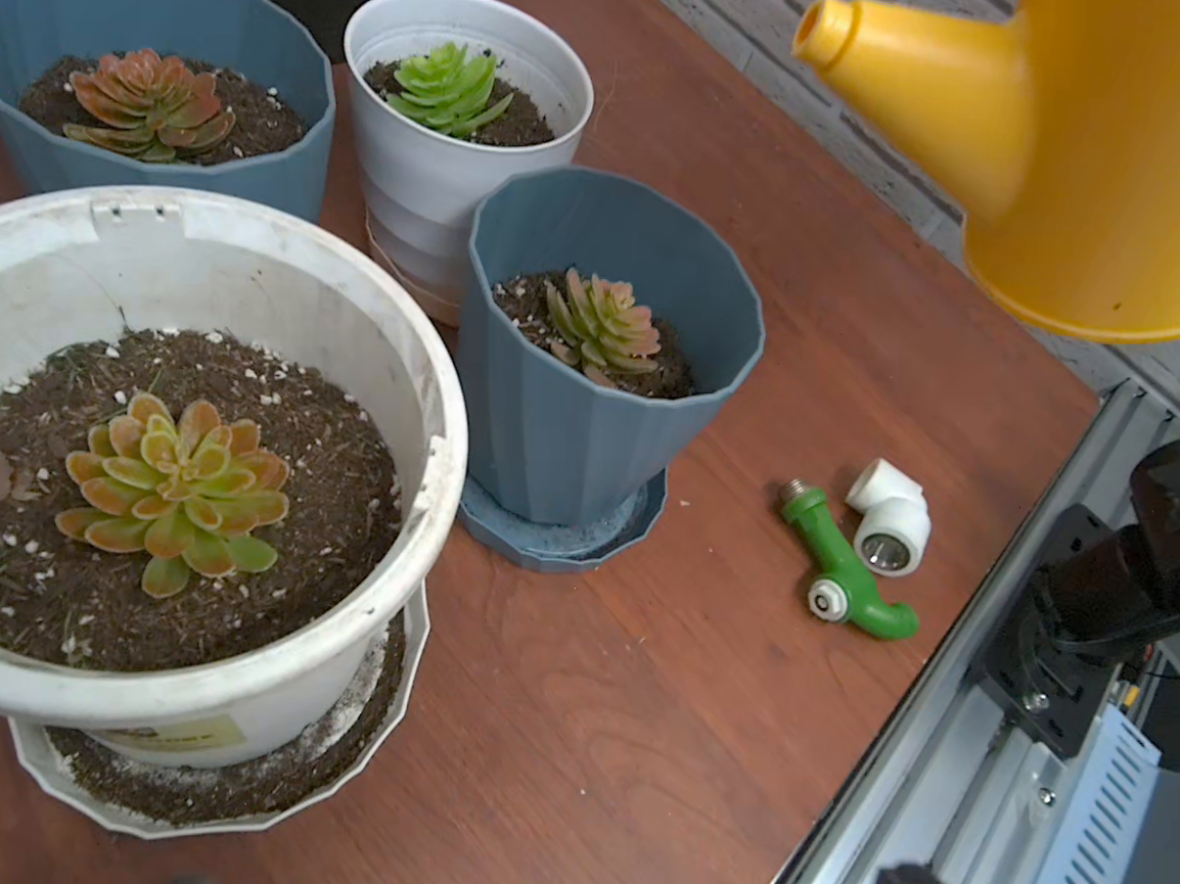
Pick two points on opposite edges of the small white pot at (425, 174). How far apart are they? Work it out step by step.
Physical span ≈ 14.3 cm
Edges: (369, 218), (516, 10)
Span in pixels = √((516 - 369)² + (218 - 10)²) = 255 px
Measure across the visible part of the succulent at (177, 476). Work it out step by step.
Physical span ≈ 5.8 cm
Edges: (158, 597), (189, 405)
Span in pixels = √((189 - 158)² + (597 - 405)²) = 194 px
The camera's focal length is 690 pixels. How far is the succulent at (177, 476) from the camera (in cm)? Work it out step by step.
Distance = focal length · physical span / span in pixels = 690 · 5.8 / 194 = 20.6 cm
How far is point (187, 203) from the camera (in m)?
0.23
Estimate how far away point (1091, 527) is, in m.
0.50
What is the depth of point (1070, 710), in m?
0.41
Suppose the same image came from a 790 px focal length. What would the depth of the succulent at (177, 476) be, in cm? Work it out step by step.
Distance = focal length · physical span / span in pixels = 790 · 5.8 / 194 = 23.6 cm
